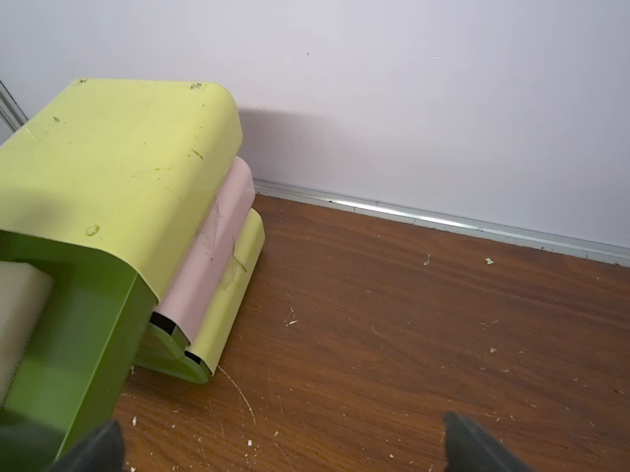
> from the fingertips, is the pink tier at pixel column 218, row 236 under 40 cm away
Yep
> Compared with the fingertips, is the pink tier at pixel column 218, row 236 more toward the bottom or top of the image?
Top
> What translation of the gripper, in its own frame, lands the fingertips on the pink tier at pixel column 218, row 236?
5.8 cm left, 5.9 cm down, 25.2 cm forward
